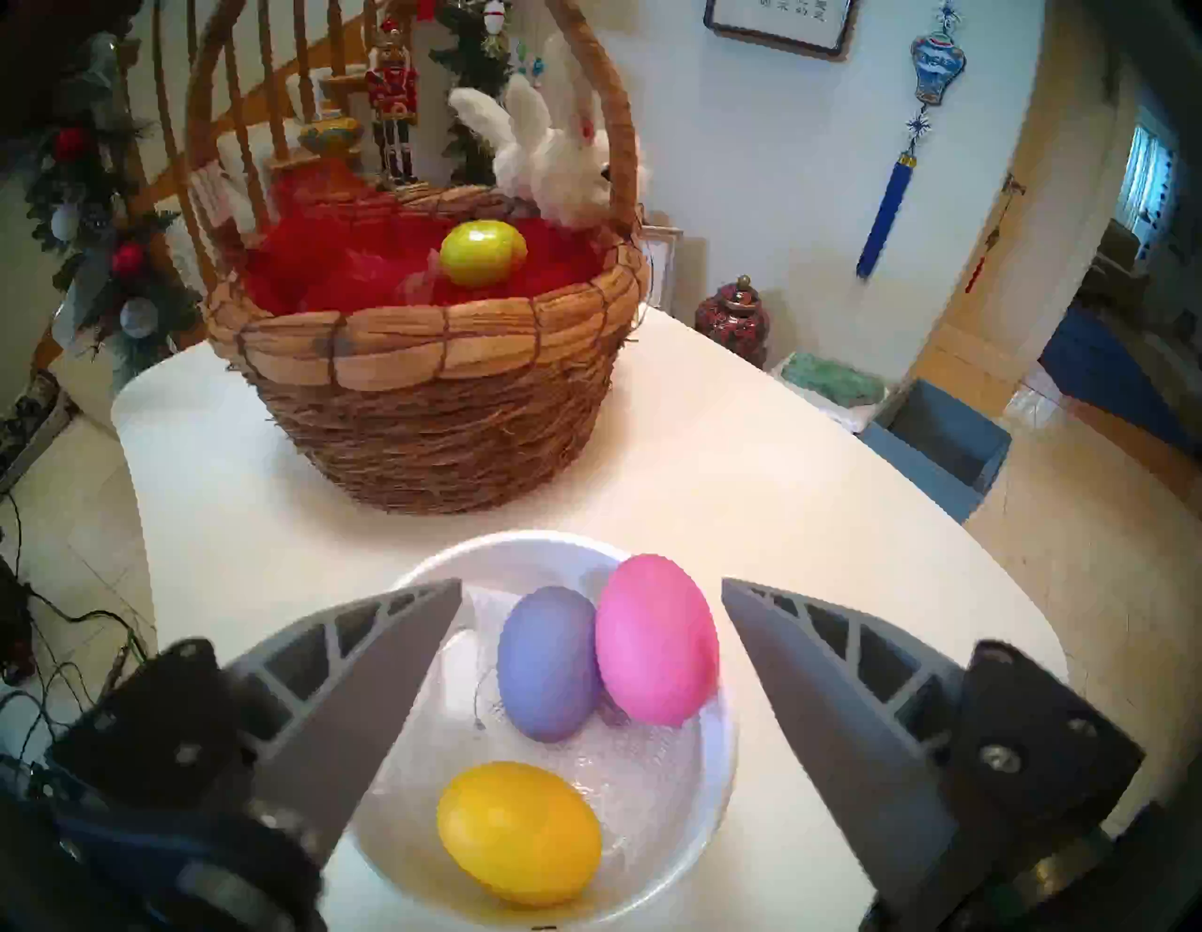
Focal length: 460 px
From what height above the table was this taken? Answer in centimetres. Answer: 21.1
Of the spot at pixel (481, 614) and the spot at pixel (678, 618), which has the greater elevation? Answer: spot at pixel (678, 618)
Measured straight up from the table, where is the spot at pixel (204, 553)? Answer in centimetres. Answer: 0.0
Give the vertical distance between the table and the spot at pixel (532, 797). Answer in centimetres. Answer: 5.0
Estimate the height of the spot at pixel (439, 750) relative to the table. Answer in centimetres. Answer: 1.5
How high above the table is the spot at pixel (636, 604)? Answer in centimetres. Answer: 7.6
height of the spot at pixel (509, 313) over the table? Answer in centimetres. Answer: 12.6
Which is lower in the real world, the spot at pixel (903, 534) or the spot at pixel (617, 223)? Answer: spot at pixel (903, 534)
